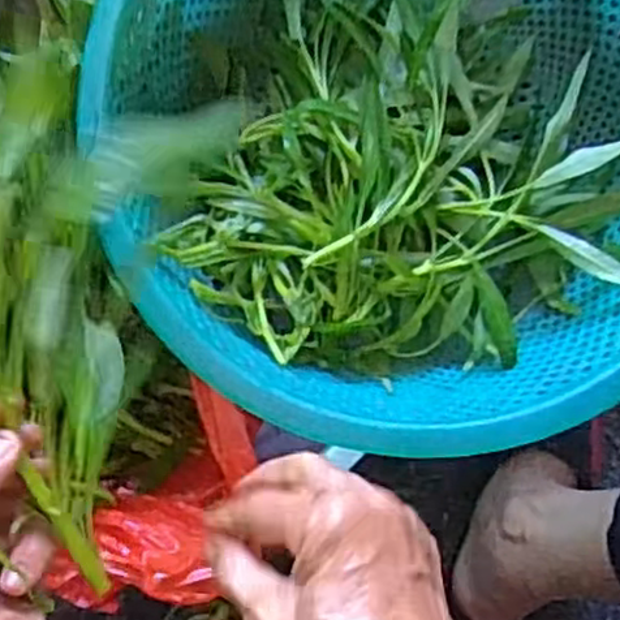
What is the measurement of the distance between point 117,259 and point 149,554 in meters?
0.166

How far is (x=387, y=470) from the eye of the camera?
0.694 metres

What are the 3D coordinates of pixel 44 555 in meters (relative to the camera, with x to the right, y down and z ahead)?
(-0.108, 0.100, 0.351)

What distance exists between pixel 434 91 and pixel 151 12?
167mm

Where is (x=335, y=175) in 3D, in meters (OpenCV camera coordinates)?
(0.013, -0.077, 0.534)

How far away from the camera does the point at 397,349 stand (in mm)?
565

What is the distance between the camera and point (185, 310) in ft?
1.563

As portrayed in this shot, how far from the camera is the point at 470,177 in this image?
0.547 m

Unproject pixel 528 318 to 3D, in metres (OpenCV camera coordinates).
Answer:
(0.133, 0.007, 0.572)

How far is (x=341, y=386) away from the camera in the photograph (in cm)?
51.4

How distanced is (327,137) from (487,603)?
328mm

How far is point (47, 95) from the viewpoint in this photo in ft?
1.567

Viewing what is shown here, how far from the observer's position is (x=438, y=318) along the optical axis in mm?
553

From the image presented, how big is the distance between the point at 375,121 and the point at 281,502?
0.258 m

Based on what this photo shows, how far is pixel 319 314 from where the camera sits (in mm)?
542

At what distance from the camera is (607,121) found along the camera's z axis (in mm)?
561

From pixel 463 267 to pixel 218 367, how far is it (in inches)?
6.60

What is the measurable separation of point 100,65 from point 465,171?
0.719ft
